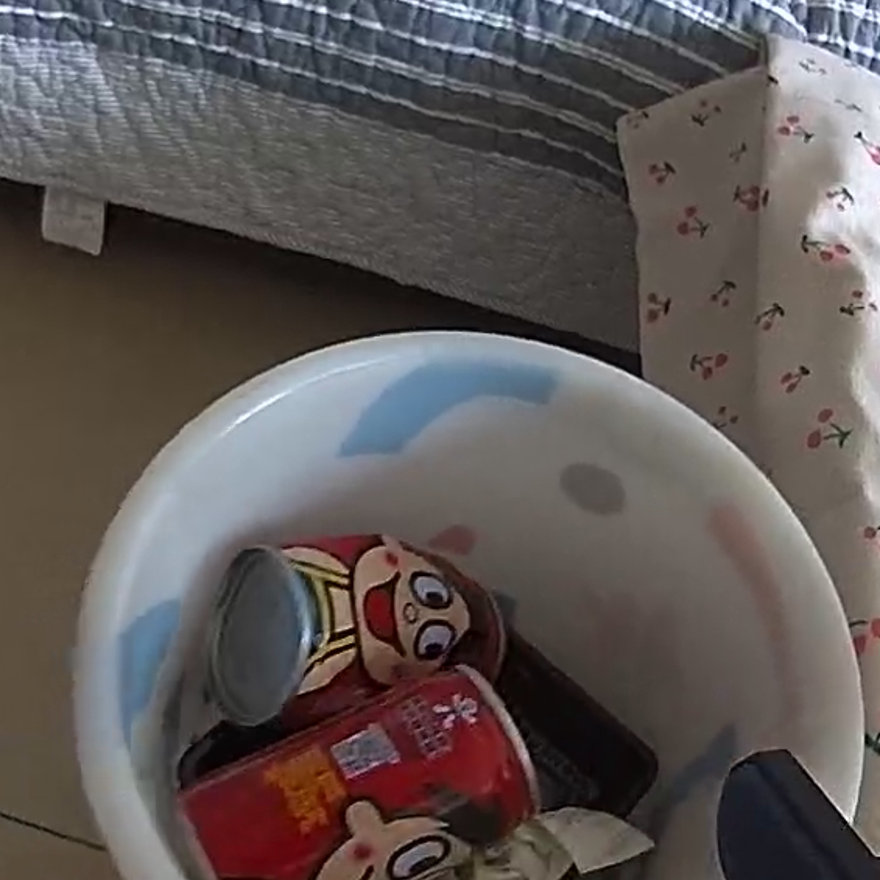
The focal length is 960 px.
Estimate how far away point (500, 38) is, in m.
0.413
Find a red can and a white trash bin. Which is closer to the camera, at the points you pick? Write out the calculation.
Red can: pixel (316, 830), depth: about 21.6 cm
White trash bin: pixel (645, 555), depth: about 27.1 cm
Comparison: 21.6 < 27.1
Closer: red can
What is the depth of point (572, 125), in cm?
44.0
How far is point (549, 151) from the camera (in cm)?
45.8
